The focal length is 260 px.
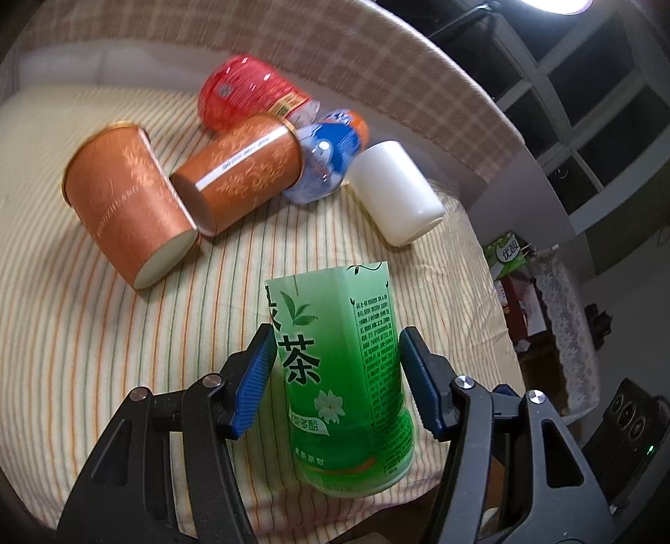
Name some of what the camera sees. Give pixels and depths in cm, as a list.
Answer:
- green tea cup (342, 374): 9.6 cm
- red cup (246, 91): 17.0 cm
- white cup (397, 191): 23.4 cm
- blue bottle-cup (329, 155): 19.2 cm

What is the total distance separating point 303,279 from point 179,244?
8.1cm

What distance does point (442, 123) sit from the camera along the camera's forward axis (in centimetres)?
33.9

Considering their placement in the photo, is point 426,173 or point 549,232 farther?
point 549,232

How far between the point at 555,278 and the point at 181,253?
1195 millimetres

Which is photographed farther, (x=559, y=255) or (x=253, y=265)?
(x=559, y=255)

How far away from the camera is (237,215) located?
0.527 ft

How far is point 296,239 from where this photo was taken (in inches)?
8.46

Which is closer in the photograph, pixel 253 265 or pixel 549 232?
pixel 253 265

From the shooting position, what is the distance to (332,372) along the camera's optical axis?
0.096 metres

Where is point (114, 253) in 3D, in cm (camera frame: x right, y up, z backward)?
(-11.5, 0.9, -10.0)

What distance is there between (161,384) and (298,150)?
0.589 ft

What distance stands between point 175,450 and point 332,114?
317 millimetres

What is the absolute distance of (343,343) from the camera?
0.096 meters

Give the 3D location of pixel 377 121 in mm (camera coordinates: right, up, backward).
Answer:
(63, 220, -336)

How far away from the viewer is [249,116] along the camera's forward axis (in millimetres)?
179

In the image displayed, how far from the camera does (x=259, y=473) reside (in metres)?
0.116

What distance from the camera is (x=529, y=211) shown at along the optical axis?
0.577 m
